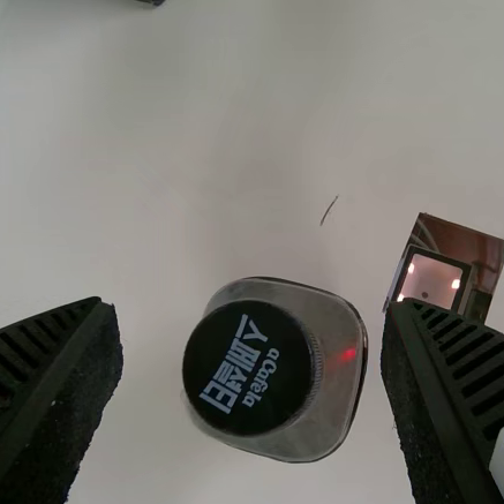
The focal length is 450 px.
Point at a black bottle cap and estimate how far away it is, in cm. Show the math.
Position in the image: (249, 369)
Edge pixels: (183, 368), (317, 368)
Size in the image = 317 - 183 = 134 px
Real size ~ 3.8 cm
Distance from the camera = focal length * real size / size in the image = 450 * 3.8 / 134 = 12.8 cm
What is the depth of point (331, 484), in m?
0.271
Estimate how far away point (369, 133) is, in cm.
30.9
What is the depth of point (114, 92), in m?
0.343
